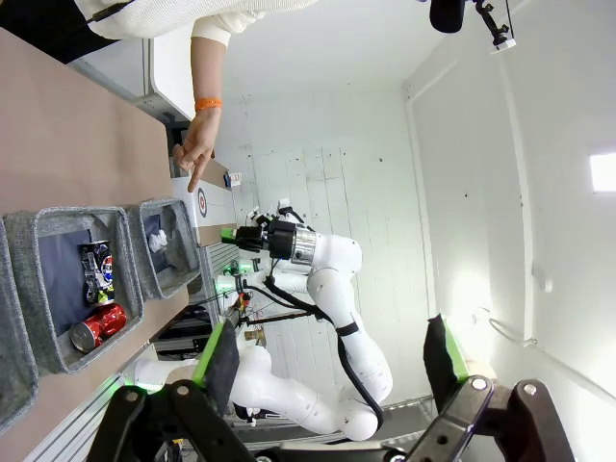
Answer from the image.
Between the counter near (x=67, y=145) and the point at (x=329, y=159), the one closer to the camera is the counter near (x=67, y=145).
Ranking the point at (x=255, y=70) and the point at (x=386, y=93) by depth, the farther comes out as the point at (x=386, y=93).
The distance from the camera to the point at (x=117, y=134) is 0.7m.
Of the pair the point at (x=346, y=200) and the point at (x=559, y=290), the one farther out is the point at (x=346, y=200).
By my estimate, the point at (x=546, y=145) is 1.6m from the camera.
The direct distance between the counter near (x=67, y=145) and the point at (x=559, y=290) works out to 2.2m.
